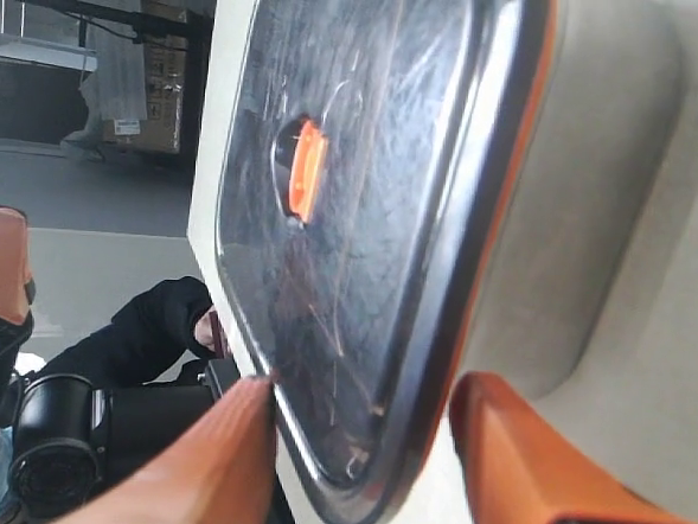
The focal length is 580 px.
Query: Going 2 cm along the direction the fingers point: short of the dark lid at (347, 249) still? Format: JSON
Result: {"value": true}
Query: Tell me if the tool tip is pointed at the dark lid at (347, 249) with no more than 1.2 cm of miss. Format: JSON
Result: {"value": false}
